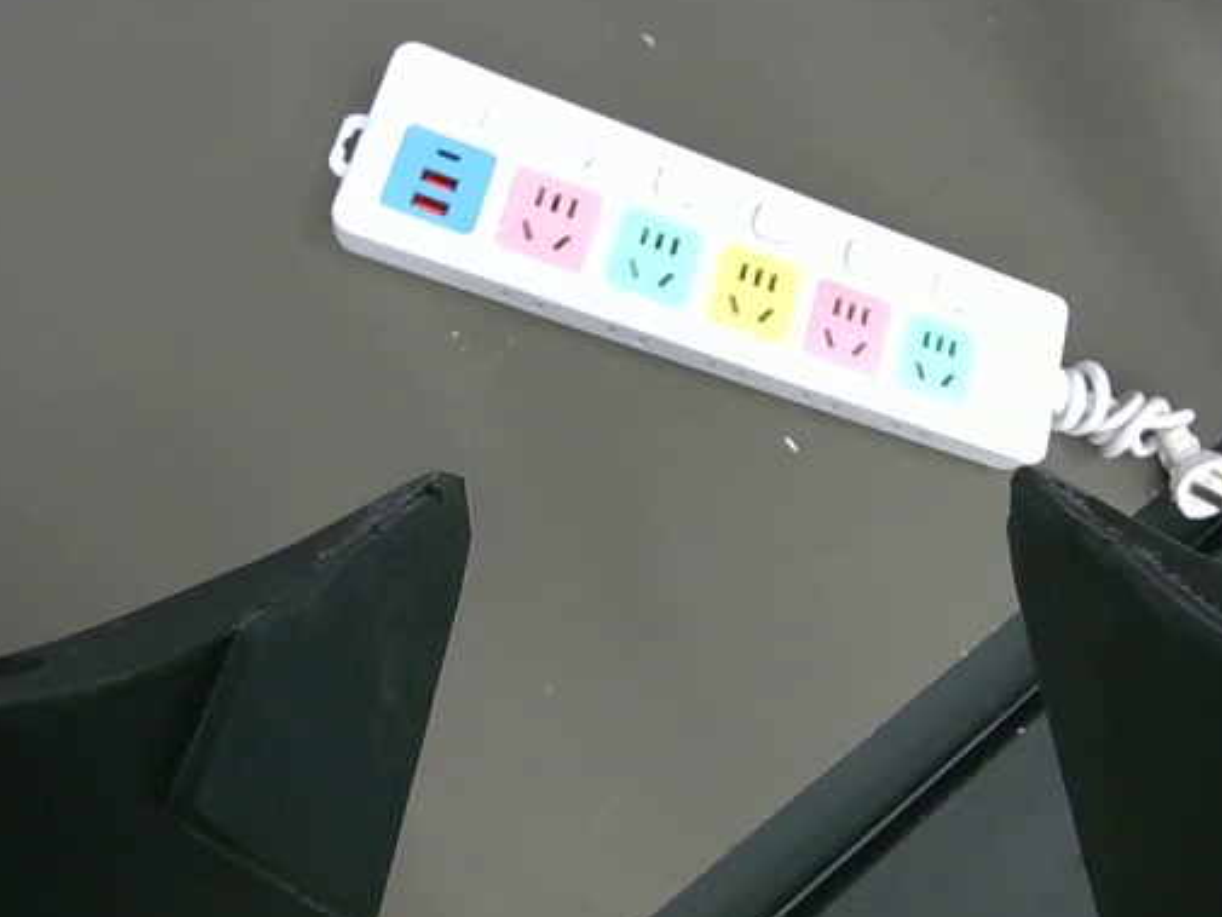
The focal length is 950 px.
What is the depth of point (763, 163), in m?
0.42
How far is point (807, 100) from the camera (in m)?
0.43
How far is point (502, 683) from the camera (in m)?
0.35
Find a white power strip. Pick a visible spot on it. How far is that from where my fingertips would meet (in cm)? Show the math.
Where the fingertips would meet: pixel (734, 493), depth ≈ 14.9 cm
White power strip: pixel (487, 187), depth ≈ 34.7 cm
Ahead = object depth - fingertip depth = 34.7 - 14.9 = 19.8 cm
Right of the fingertips ≈ -9.0 cm
Down from the fingertips ≈ -8.7 cm
Distance = sqrt(ahead^2 + right^2 + down^2) = sqrt(19.8^2 + (-9.0)^2 + (-8.7)^2) = 23.4 cm
